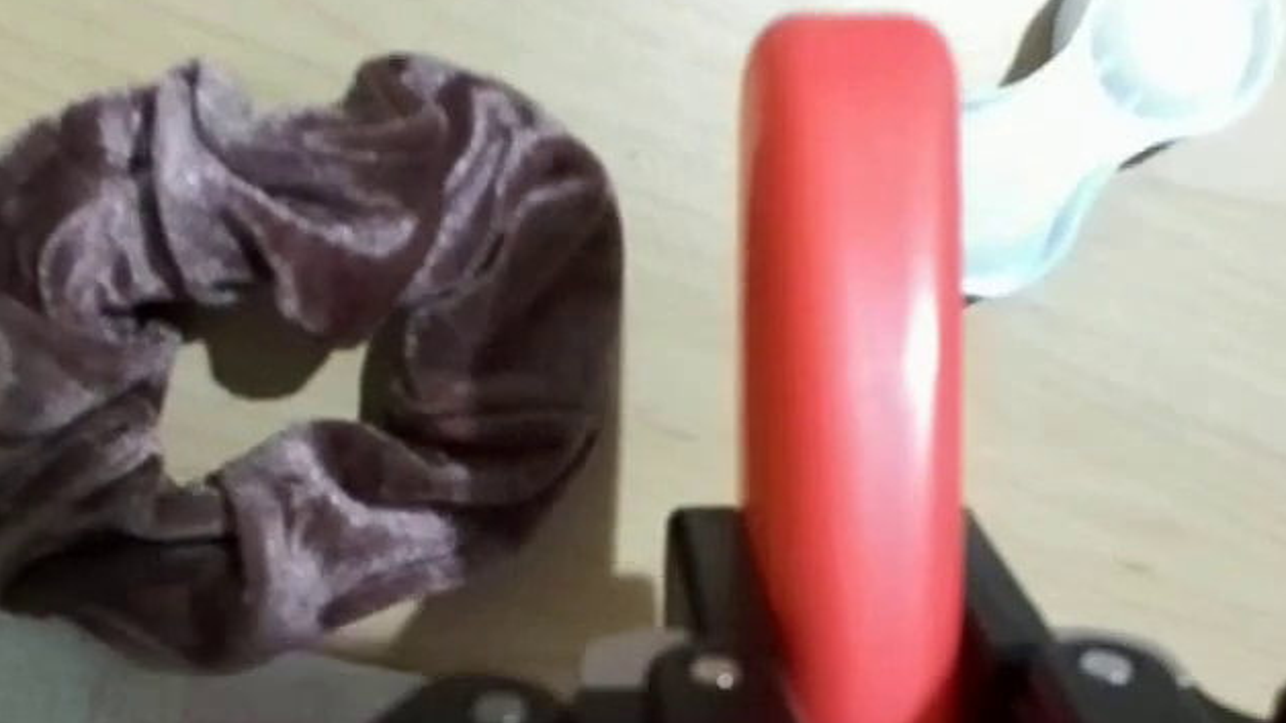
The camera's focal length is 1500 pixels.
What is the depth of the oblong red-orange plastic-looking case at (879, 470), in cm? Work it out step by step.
Real size ~ 2.0 cm
Edge pixels: (742, 471), (959, 470)
Apparent size = sqrt((959 - 742)**2 + (471 - 470)**2) = 217 px
Distance = focal length * real size / apparent size = 1500 * 2.0 / 217 = 13.8 cm
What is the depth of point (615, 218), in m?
0.222
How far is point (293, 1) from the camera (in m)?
0.230
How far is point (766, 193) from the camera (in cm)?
14.4
